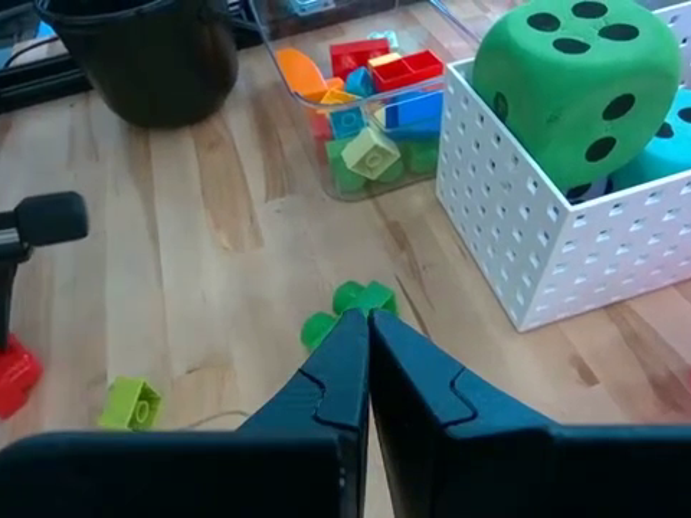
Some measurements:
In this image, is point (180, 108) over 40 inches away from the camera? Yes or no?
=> No.
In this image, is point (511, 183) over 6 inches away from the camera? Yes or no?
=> Yes.
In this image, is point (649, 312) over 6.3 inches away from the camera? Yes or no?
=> Yes.
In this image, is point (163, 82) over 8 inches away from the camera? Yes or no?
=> Yes.
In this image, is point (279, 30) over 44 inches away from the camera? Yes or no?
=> No.
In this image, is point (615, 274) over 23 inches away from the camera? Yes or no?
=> No.
